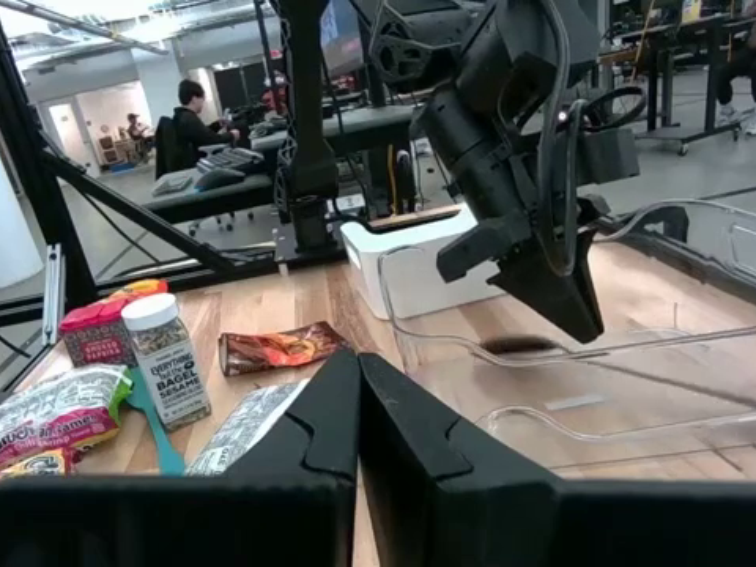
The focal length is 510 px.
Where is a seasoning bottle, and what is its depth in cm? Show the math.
Location: (158, 331)
Edge pixels: (146, 298), (187, 422)
Size in pixels = √((187 - 146)² + (422 - 298)²) = 131 px
Actual size ≈ 11.3 cm
Depth = focal length · actual size / size in pixels = 510 · 11.3 / 131 = 44.0 cm
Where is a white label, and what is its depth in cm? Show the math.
Location: (169, 369)
Edge pixels: (150, 391), (198, 376)
Size in pixels = √((198 - 150)² + (391 - 376)²) = 50 px
Actual size ≈ 4.1 cm
Depth = focal length · actual size / size in pixels = 510 · 4.1 / 50 = 41.8 cm
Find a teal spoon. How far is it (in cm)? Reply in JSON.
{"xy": [172, 462], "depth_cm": 39.4}
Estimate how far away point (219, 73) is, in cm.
430.1
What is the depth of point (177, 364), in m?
0.426
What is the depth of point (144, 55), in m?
4.301
